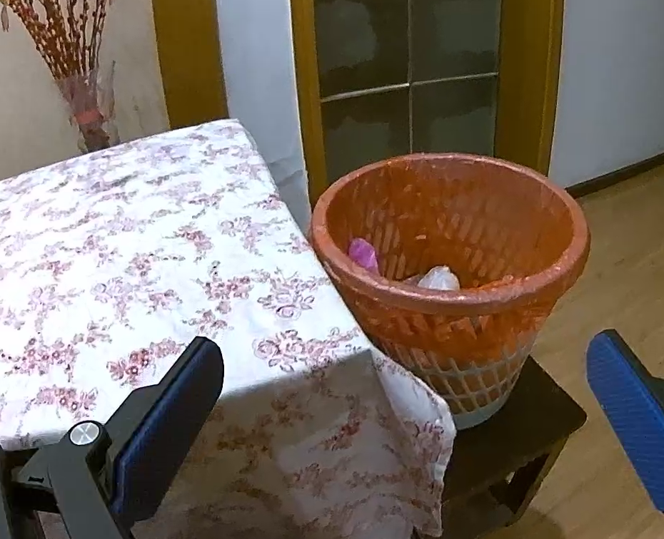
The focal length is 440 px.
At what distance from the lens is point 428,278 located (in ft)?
1.749

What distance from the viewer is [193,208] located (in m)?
0.473

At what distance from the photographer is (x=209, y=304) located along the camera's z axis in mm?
337

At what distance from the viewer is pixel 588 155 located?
1.778 metres

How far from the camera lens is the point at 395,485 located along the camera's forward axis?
16.48 inches

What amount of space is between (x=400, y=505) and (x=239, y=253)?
331 millimetres

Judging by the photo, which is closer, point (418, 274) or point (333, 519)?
point (333, 519)

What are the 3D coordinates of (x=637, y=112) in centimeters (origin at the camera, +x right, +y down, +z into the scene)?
(157.3, -79.0, 177.4)

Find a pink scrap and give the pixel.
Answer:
(363,254)

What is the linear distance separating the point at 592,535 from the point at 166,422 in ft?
3.425

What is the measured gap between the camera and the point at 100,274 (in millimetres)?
381

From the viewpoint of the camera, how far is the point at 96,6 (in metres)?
0.623

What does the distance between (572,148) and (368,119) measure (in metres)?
0.951

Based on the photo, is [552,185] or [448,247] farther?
[448,247]

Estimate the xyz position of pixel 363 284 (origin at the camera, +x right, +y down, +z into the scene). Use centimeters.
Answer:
(2.5, 1.3, 36.1)

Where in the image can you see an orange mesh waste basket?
(452, 279)

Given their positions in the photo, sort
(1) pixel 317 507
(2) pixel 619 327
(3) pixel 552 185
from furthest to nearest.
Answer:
1. (2) pixel 619 327
2. (3) pixel 552 185
3. (1) pixel 317 507

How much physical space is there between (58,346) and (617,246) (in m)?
1.871

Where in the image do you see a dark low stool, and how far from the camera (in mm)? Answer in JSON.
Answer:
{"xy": [522, 433], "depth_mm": 512}

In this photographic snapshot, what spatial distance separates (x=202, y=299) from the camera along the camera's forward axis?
342 millimetres
